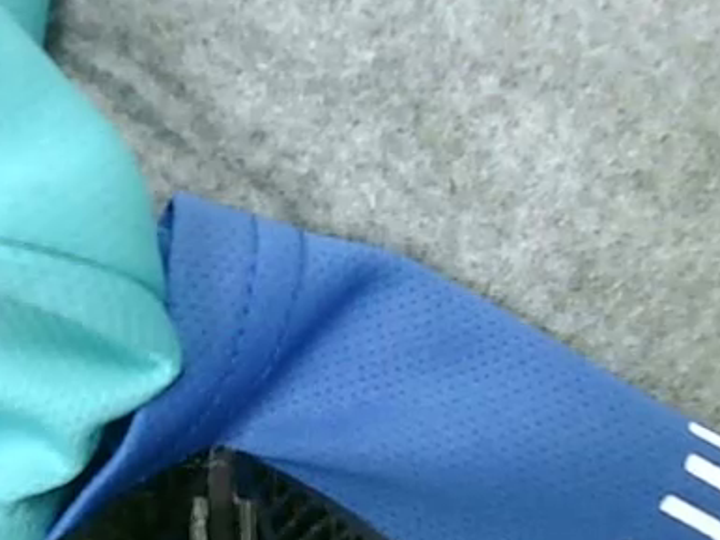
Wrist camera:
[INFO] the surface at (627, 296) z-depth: 13 cm
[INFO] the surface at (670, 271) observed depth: 13 cm
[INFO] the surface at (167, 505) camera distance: 11 cm
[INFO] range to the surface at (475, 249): 12 cm
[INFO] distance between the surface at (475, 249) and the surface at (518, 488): 3 cm
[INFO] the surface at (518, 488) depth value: 12 cm
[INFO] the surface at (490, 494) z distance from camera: 12 cm
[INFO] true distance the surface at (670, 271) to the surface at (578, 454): 3 cm
